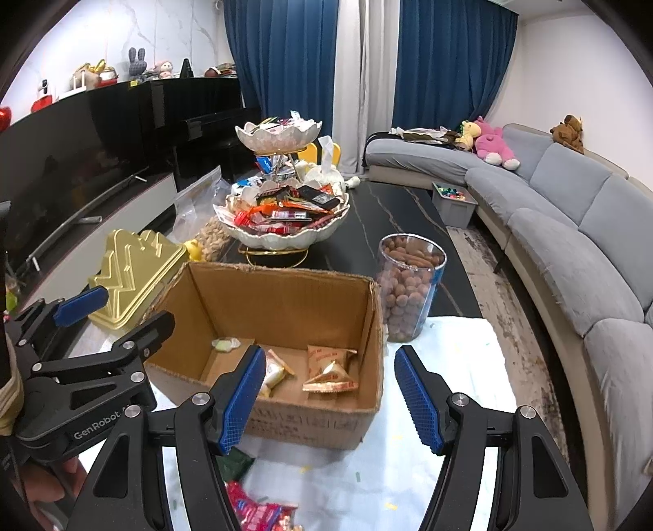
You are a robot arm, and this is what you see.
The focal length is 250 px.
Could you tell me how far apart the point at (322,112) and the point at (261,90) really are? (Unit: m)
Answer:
0.69
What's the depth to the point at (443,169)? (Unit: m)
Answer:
1.54
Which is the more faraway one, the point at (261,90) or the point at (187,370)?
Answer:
point at (261,90)
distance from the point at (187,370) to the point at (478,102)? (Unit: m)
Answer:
2.91
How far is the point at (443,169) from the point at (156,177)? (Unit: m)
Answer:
1.98
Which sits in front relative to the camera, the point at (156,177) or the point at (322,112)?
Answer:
point at (156,177)
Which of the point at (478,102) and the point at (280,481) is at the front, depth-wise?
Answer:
point at (280,481)
